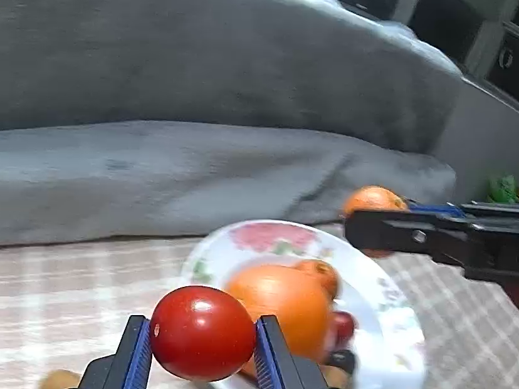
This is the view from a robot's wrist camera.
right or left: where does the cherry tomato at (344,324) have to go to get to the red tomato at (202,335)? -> left
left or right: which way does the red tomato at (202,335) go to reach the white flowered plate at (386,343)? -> right
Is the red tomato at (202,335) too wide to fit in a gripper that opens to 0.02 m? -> yep
